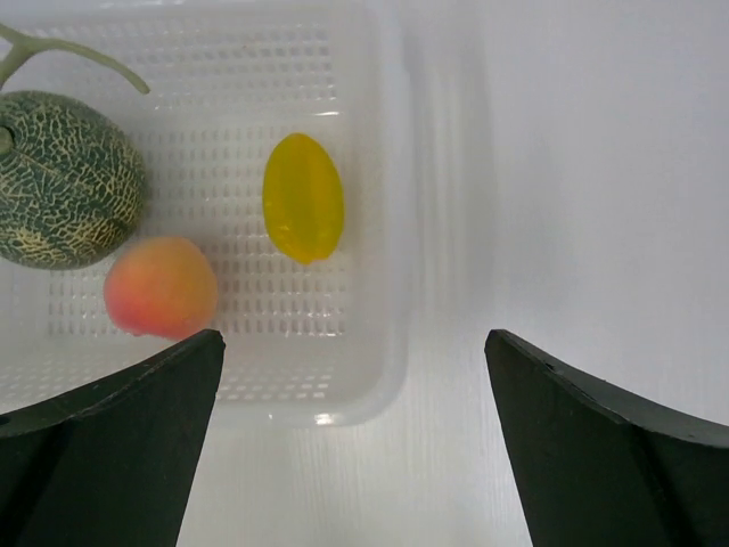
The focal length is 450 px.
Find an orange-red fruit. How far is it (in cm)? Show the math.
Position in the image: (161, 287)
Edge pixels: (104, 288), (216, 288)
Size in the image = 216 - 104 = 112 px
True size ≈ 7.3 cm
Depth = focal length · true size / size in the image = 450 · 7.3 / 112 = 29.3 cm
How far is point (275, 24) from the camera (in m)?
0.285
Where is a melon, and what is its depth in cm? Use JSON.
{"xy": [72, 170], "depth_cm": 27.1}
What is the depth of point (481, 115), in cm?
35.8
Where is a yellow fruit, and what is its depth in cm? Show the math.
Position in the image: (302, 185)
Edge pixels: (298, 133), (308, 264)
Size in the image = √((308 - 298)² + (264 - 133)²) = 131 px
True size ≈ 9.7 cm
Depth = focal length · true size / size in the image = 450 · 9.7 / 131 = 33.3 cm
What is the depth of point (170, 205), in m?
0.369
